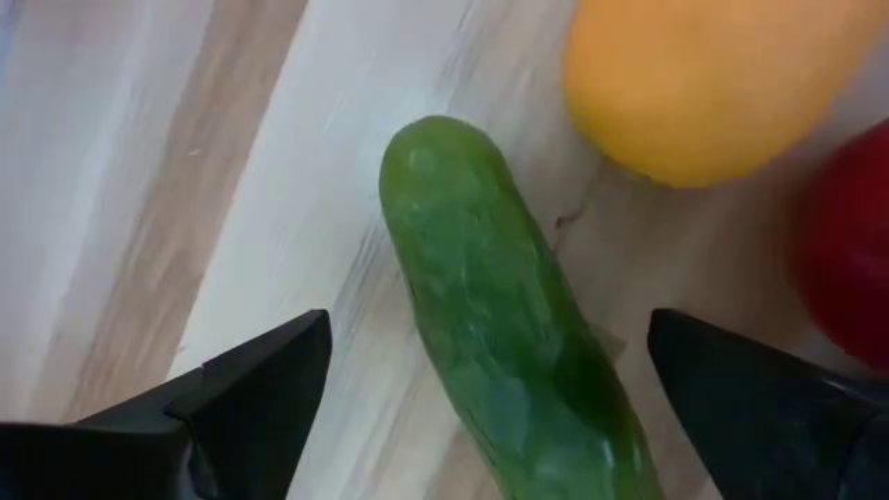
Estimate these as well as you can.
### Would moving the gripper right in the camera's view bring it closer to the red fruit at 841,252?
Yes

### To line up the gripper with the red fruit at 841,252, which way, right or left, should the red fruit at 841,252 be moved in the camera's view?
Left

